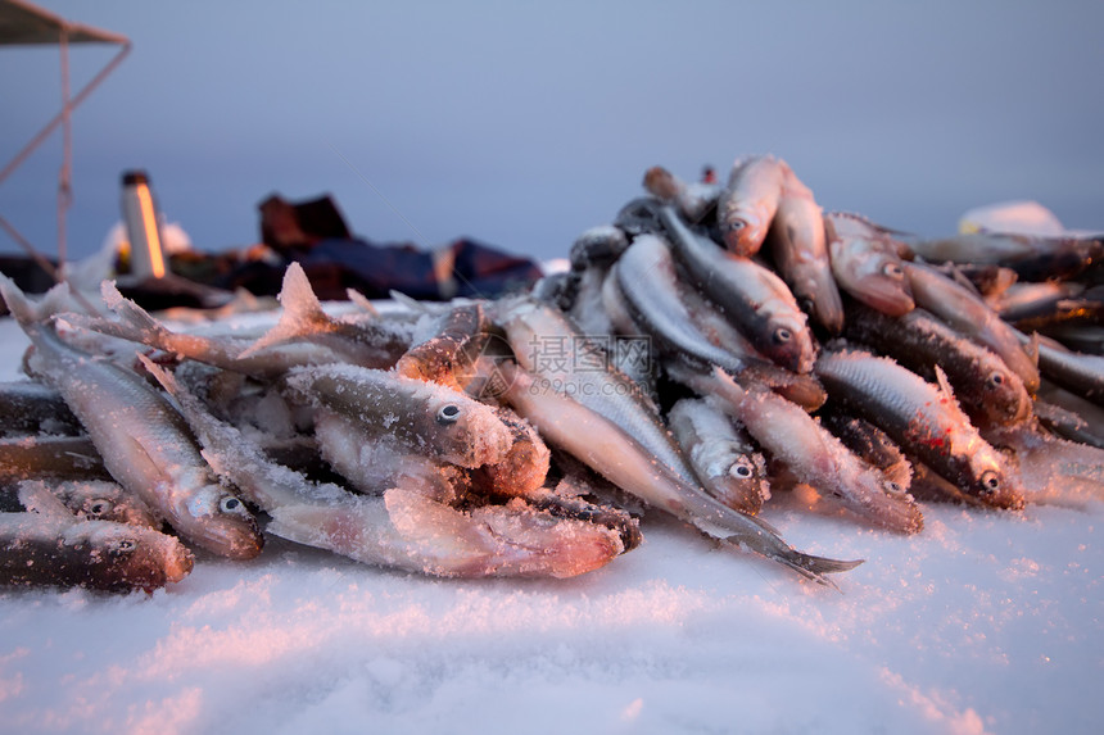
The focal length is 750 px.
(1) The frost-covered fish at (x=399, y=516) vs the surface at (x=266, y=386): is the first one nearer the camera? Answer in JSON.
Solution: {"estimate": true}
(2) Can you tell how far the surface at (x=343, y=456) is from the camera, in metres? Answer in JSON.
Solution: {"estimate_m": 0.305}
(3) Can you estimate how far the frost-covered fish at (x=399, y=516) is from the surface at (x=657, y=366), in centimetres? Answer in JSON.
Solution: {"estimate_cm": 17.2}
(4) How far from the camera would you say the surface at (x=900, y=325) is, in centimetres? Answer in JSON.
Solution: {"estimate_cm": 38.7}
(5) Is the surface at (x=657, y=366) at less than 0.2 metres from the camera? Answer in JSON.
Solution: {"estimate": false}
